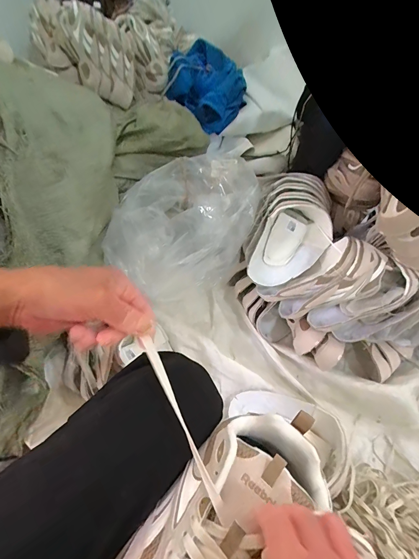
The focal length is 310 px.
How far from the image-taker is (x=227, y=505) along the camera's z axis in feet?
0.794

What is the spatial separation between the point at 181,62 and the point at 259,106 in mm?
321

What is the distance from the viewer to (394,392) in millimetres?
625

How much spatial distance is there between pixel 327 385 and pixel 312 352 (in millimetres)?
92

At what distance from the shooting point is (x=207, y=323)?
0.772m

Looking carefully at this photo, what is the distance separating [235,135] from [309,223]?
64.5 centimetres

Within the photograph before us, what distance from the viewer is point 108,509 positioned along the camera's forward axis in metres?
0.257

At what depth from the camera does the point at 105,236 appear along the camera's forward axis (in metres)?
0.762

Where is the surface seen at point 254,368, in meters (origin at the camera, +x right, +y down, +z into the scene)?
(0.110, 0.215, 0.748)

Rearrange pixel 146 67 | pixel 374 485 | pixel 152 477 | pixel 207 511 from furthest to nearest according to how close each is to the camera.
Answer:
pixel 146 67, pixel 374 485, pixel 152 477, pixel 207 511

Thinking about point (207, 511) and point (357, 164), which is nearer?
point (207, 511)

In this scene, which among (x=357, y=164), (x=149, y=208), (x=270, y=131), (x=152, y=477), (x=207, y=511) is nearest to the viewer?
(x=207, y=511)

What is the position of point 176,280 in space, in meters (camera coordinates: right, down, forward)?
(-0.075, 0.001, 0.697)

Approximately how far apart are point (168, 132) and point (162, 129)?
2.1cm

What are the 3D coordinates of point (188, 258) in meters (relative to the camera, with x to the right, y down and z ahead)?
(-0.045, -0.045, 0.664)

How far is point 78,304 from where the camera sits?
0.229 metres

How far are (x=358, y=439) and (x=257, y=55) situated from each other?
153.8cm

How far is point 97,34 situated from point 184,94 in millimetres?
328

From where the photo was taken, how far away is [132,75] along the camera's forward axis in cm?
104.7

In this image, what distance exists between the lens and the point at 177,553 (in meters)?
0.229

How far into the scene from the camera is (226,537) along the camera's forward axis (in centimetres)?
23.3

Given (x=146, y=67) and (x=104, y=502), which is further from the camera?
(x=146, y=67)

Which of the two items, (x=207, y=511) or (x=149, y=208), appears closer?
(x=207, y=511)
